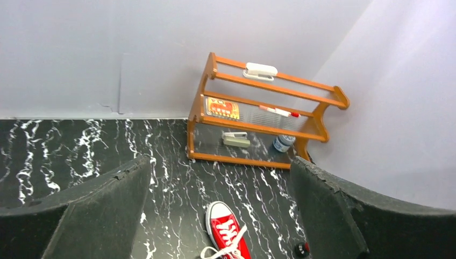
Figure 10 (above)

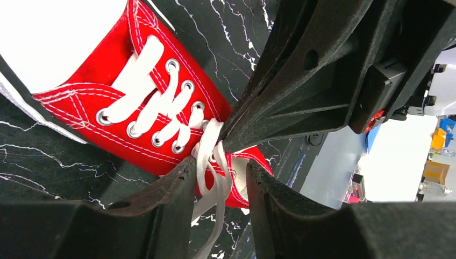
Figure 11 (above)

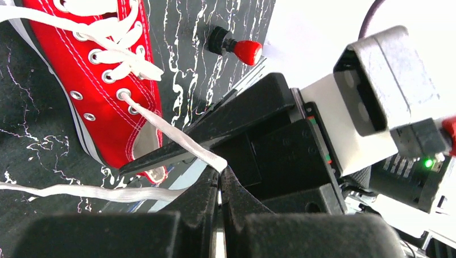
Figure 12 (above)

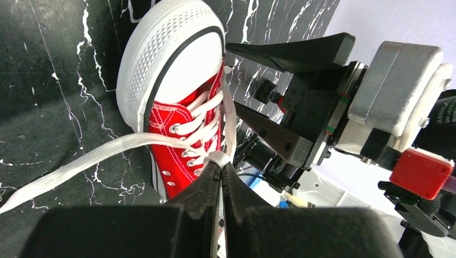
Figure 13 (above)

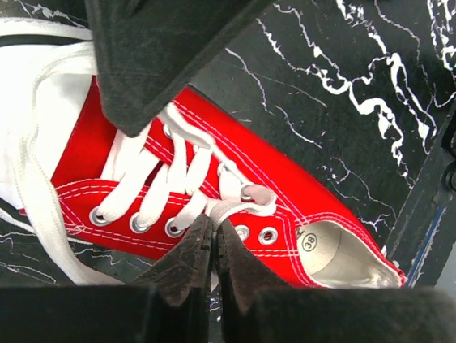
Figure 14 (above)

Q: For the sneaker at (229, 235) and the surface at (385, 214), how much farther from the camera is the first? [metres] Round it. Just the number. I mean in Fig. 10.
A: 0.55
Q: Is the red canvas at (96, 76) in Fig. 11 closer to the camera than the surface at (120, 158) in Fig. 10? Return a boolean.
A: true
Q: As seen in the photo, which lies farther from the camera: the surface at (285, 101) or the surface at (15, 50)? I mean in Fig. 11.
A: surface at (285, 101)
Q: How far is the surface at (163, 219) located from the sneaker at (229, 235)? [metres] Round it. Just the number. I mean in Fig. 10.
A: 0.18
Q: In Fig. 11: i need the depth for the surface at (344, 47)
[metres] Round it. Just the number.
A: 0.10
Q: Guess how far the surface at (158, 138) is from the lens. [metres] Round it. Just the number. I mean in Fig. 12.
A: 0.23
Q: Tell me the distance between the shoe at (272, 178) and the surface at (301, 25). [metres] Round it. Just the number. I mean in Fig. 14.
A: 0.13
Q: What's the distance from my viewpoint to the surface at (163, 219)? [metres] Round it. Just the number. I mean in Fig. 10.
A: 0.63
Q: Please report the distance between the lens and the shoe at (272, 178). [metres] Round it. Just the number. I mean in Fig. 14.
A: 0.17
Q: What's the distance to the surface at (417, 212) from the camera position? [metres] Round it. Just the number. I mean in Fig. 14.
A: 0.35
